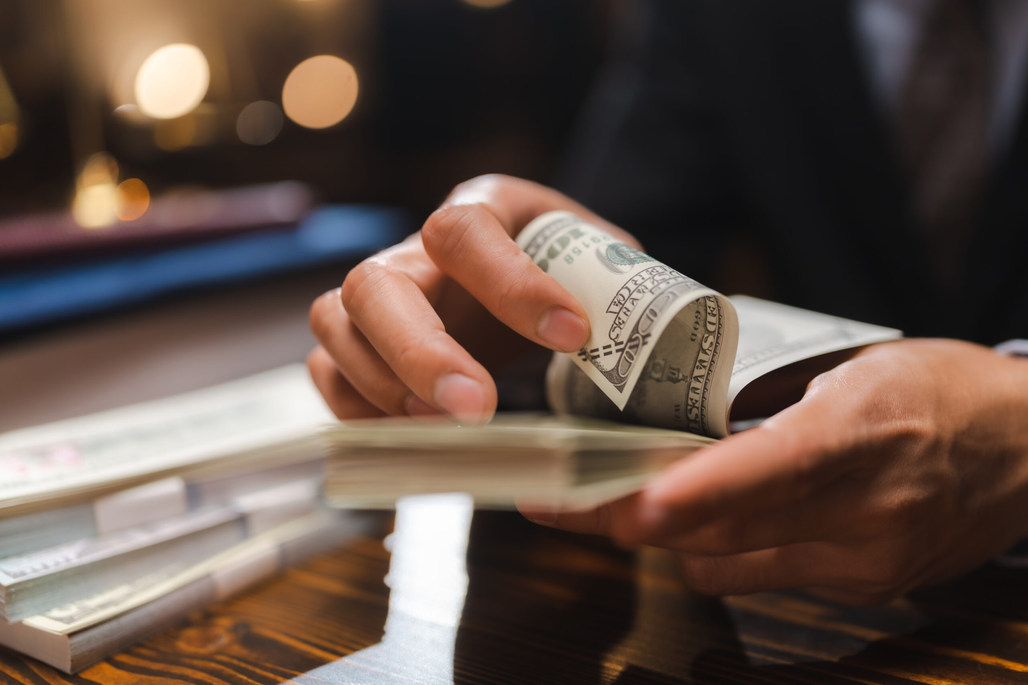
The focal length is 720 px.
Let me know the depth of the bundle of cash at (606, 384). around 20.5 centimetres
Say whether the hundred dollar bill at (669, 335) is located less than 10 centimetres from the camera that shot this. no
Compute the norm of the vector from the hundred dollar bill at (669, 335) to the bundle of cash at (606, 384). around 2.8 centimetres
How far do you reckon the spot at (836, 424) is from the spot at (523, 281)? around 8.9 centimetres
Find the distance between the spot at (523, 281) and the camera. around 20.5 centimetres
